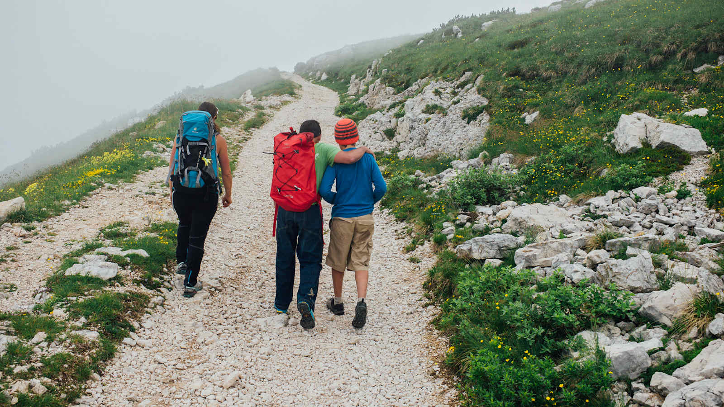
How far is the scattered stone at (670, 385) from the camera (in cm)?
355.3
